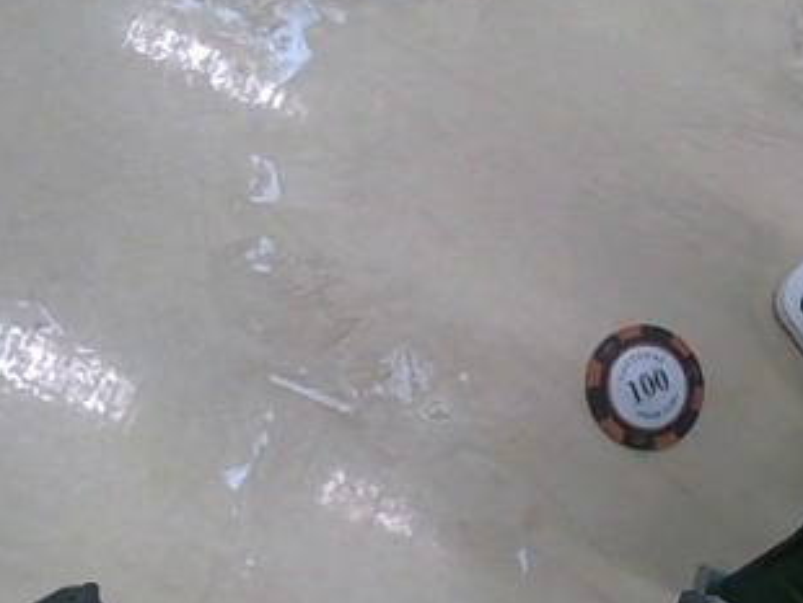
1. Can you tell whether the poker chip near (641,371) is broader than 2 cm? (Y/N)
Y
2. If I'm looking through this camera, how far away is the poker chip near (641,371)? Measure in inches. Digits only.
13.9
